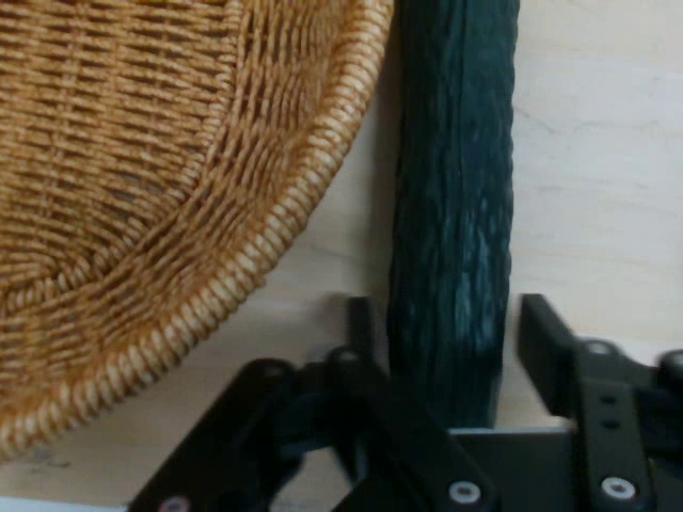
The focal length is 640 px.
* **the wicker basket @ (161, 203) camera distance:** 20.7cm.
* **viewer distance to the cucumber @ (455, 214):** 18.4cm.
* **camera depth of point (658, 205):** 22.3cm.
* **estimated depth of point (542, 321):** 16.6cm.
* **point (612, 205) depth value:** 22.3cm.
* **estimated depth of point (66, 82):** 21.4cm.
